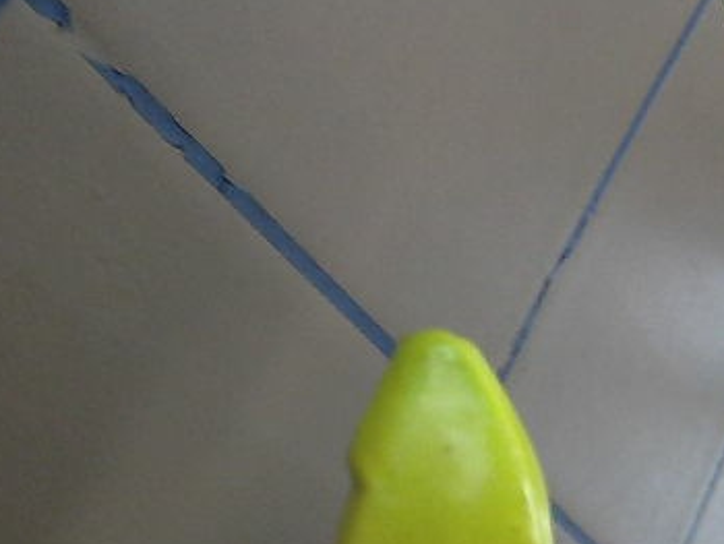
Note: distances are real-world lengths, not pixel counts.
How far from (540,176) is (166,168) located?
0.287 meters

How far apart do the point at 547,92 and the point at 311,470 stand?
0.273 metres

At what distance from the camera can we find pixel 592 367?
71.5 cm

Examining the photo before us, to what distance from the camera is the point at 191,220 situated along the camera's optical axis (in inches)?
16.65

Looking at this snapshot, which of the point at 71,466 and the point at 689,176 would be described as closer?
the point at 71,466

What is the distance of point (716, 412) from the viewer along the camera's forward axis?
910mm

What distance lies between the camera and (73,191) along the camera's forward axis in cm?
37.9

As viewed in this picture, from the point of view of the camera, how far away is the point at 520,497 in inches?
8.10

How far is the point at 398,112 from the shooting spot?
50.5cm

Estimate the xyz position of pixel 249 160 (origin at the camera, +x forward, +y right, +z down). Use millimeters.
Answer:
(440, -52, -51)

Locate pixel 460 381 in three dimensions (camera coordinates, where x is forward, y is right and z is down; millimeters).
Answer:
(222, 23, 25)

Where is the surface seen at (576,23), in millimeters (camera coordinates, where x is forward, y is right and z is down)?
(604, 135, -157)

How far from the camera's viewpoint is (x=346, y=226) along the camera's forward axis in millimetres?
496

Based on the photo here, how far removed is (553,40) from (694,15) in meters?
0.186

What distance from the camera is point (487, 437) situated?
21.1cm

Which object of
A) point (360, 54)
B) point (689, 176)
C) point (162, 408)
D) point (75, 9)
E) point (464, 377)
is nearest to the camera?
point (464, 377)

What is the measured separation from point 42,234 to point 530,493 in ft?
0.780

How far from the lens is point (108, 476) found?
0.423 meters

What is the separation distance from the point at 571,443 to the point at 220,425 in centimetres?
34.3

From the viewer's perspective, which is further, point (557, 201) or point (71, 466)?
point (557, 201)

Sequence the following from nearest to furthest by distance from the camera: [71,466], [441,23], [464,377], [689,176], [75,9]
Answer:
[464,377] → [75,9] → [71,466] → [441,23] → [689,176]

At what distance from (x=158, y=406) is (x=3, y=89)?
0.158 metres

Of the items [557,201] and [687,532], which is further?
[687,532]
